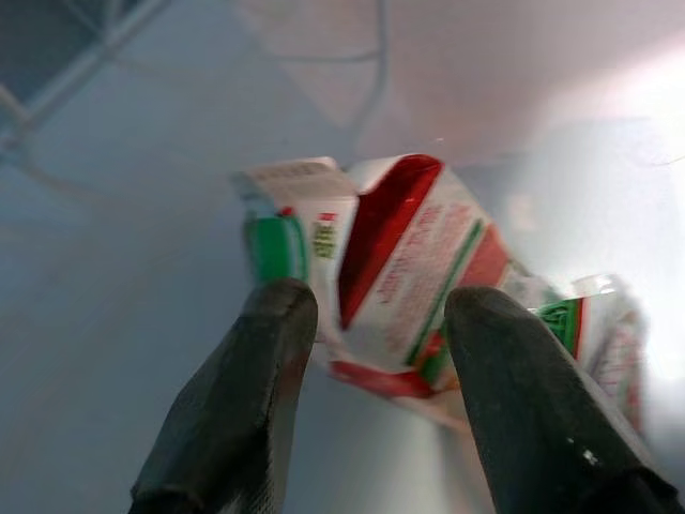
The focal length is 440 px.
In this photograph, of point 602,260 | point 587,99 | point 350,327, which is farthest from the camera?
point 587,99

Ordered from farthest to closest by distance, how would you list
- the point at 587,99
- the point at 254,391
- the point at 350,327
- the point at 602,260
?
the point at 587,99
the point at 602,260
the point at 350,327
the point at 254,391

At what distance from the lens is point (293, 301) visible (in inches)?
3.41

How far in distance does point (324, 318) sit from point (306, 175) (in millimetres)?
42

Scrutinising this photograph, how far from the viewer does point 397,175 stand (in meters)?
0.130

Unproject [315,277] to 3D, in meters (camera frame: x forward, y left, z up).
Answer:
(0.126, 0.009, -0.006)

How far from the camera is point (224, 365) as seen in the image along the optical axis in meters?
0.067

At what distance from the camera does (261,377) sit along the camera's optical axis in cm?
6.4

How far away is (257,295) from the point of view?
89 mm

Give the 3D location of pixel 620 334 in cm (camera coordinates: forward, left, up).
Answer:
(12.1, -7.7, -2.2)

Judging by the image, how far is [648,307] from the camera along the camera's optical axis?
139mm

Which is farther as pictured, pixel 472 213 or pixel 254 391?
pixel 472 213

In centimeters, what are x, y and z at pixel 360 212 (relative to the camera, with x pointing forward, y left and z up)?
(12.6, -0.4, 1.3)

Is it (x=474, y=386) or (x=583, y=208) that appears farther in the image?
(x=583, y=208)

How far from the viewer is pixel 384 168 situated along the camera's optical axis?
0.128 meters

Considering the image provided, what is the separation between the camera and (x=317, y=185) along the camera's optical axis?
0.424 feet

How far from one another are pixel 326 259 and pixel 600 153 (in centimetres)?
14.7

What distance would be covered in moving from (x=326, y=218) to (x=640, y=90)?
173mm

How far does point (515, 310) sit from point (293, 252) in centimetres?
6.8

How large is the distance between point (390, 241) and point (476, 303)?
0.048m

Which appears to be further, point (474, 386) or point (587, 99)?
point (587, 99)

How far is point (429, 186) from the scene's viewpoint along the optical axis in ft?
0.442
